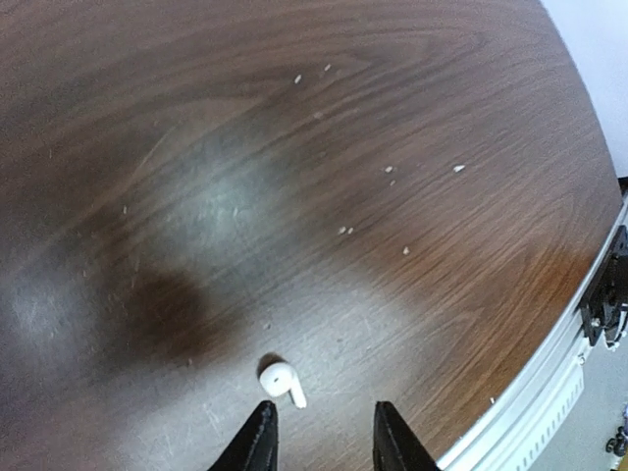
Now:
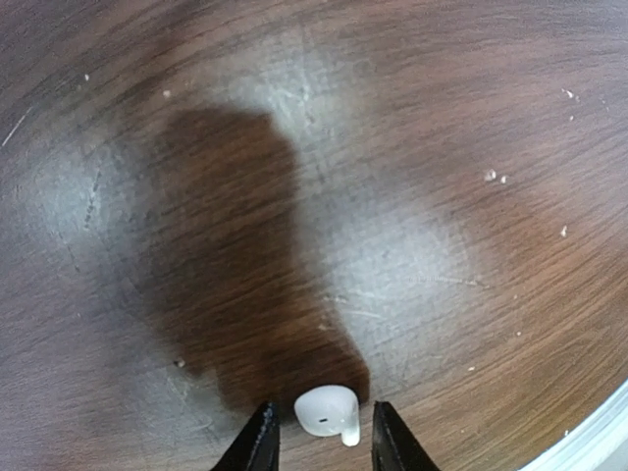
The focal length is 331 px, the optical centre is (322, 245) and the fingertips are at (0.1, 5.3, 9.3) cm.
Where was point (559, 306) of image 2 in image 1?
[422, 299]
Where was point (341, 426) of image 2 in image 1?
[290, 385]
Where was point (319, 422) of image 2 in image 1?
[274, 382]
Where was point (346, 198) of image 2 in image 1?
[265, 257]
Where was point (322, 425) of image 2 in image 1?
[276, 385]
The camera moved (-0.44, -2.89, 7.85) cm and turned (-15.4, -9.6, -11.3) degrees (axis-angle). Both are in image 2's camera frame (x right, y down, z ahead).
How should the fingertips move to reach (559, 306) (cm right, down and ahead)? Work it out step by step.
In image 1: (422, 299)
Lens distortion: too large to triangulate
Depth by eye ≈ 11.0 cm
Right of the camera ≈ 9.7 cm
Down from the camera ≈ 2.5 cm
Offset = (right, down, depth) − fingertips = (9.7, 2.5, 11.0) − (0.1, 5.3, 9.3) = (9.6, -2.8, 1.7) cm
If I closed now, would that point be between the fingertips? no
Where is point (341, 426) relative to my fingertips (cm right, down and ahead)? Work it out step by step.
In image 1: (290, 385)
Lens distortion: noticeable, but triangulation still works here
With the camera's turn undone = (290, 385) rotated by (15.4, 9.6, 11.3) degrees = (329, 286)
Shift in y = 286 − 426 = -140 px
Pixels from centre = 286 − 245 = 41 px
Depth = (focal length × move down − pixels from centre × move ahead) ÷ shift = (331 × (-2.89) − 41 × 7.85) ÷ (-140) = (-956.59 − 321.85) ÷ (-140) = -1278.44 ÷ (-140) = 9.1 cm
Right of the camera ≈ 0.6 cm
Down from the camera ≈ 5.6 cm
Offset = (right, down, depth) − fingertips = (0.6, 5.6, 9.1) − (0.1, 5.3, 9.3) = (0.5, 0.3, -0.2) cm
If I closed now, would that point be between the fingertips? yes
